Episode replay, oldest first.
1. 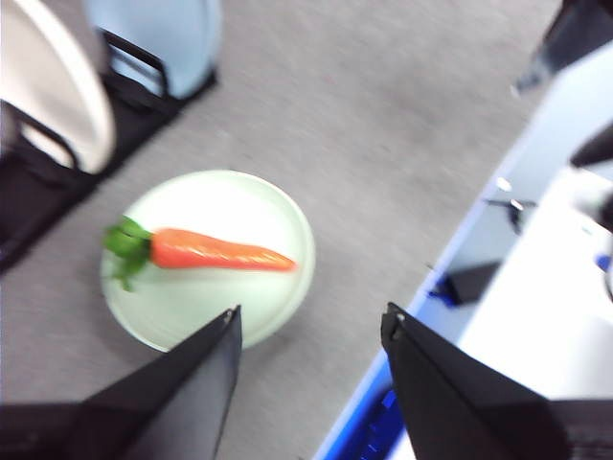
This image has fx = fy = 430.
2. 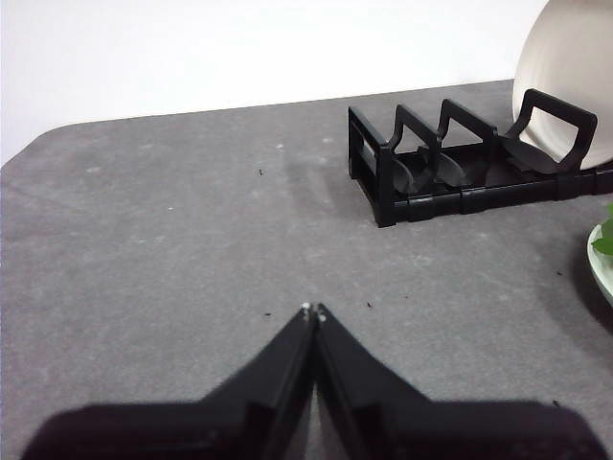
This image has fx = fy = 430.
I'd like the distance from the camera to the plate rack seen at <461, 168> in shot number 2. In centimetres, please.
42.7 cm
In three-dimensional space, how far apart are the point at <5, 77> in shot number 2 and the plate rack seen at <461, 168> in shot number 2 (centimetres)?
68.1 cm
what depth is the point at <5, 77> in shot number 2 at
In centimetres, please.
66.2 cm
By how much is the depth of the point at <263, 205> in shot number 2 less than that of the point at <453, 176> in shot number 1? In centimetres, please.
7.0 cm
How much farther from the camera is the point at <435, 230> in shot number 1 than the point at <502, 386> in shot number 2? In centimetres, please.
23.0 cm
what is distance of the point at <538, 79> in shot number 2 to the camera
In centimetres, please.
48.3 cm
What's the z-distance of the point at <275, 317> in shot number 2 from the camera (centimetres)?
30.2 cm
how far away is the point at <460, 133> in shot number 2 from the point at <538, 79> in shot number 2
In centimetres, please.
11.1 cm
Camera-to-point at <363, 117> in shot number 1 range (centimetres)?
54.9 cm
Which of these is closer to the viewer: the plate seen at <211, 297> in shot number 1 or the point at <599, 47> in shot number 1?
the point at <599, 47> in shot number 1
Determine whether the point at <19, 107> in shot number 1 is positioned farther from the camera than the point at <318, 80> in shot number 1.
no
